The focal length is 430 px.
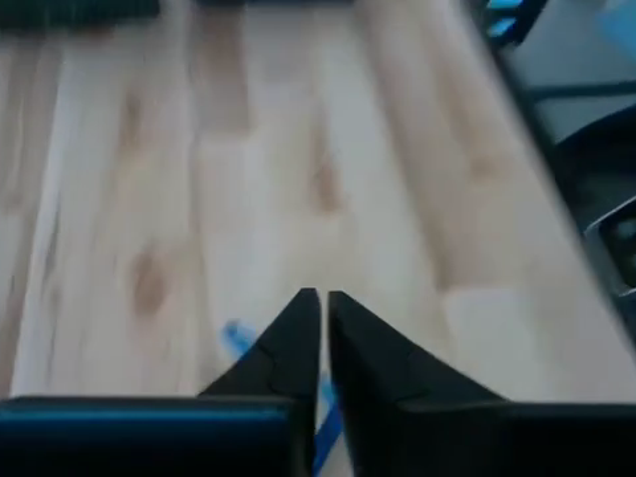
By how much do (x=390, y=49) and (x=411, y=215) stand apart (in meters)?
0.156

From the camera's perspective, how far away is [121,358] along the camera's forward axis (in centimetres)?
20.7

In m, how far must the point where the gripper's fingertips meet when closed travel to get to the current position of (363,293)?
0.133

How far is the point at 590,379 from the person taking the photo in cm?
23.0

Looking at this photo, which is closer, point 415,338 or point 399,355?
point 399,355

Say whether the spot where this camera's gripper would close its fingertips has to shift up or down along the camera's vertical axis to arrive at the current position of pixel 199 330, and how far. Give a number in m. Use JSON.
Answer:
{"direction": "down", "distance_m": 0.028}

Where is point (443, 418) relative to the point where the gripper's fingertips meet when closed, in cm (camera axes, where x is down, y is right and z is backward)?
(-0.1, 1.3, 6.2)

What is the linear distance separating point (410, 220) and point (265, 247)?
0.090 m

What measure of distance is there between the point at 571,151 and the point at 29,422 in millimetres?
349

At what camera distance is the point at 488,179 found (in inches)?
11.40

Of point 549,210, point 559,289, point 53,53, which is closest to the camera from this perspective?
point 559,289

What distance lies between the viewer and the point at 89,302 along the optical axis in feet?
0.718

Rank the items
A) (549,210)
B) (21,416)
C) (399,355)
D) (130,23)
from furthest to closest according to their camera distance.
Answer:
(130,23)
(549,210)
(399,355)
(21,416)

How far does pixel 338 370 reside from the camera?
0.088 m

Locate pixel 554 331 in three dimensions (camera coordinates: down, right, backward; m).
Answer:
(0.051, 0.127, -0.242)

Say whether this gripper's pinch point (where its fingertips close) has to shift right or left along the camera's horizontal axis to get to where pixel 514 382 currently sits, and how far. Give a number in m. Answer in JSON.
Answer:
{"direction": "right", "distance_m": 0.099}

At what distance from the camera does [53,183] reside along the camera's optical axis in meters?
0.252

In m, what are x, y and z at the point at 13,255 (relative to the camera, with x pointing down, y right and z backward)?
(0.009, -0.171, -0.226)

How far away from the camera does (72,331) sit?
210 mm

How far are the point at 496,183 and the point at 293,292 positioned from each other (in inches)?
6.07

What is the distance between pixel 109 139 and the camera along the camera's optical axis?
272mm

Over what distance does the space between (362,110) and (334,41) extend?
7.7cm

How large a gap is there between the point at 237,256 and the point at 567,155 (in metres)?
0.235

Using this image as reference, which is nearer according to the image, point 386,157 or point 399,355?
point 399,355

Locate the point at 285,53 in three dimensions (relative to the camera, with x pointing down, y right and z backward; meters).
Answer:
(-0.143, -0.026, -0.331)

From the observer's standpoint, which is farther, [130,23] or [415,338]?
[130,23]

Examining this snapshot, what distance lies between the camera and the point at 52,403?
3.4 cm
